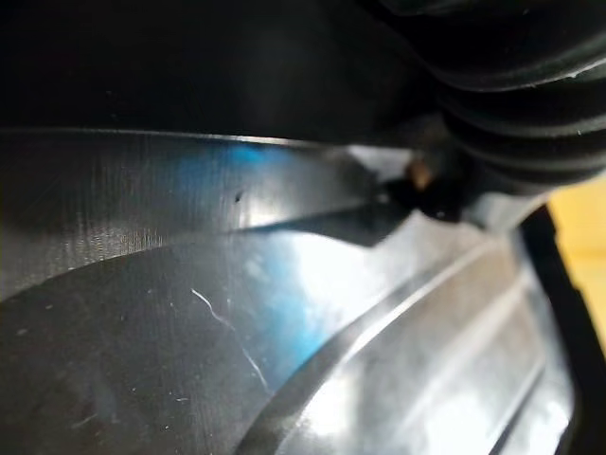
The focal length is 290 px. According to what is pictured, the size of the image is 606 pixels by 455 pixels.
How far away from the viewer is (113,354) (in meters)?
0.081

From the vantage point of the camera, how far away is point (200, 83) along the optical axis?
0.093 metres

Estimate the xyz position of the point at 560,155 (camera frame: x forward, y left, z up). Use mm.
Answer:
(81, -70, 23)

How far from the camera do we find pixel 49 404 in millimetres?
72

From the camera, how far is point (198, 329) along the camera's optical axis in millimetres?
94

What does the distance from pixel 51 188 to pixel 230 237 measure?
5.1 centimetres

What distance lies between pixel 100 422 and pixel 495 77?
13.1 cm

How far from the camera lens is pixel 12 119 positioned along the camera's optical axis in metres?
0.074

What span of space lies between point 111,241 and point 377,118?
0.109 m

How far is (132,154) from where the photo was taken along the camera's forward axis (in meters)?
0.091

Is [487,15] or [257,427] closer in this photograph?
[487,15]

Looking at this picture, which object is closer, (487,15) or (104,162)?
(487,15)

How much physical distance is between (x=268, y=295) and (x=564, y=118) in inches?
3.96

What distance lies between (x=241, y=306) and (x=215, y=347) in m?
0.015

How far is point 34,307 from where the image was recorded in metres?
0.073

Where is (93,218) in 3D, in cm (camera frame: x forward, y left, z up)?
(8.3, 6.4, 0.5)

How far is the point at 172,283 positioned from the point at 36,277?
0.108ft

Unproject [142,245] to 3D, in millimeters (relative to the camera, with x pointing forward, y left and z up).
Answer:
(89, 53, -3)

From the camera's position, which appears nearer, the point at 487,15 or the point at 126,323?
the point at 487,15

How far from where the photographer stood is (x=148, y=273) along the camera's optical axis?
0.291 feet

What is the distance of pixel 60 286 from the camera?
0.253 ft
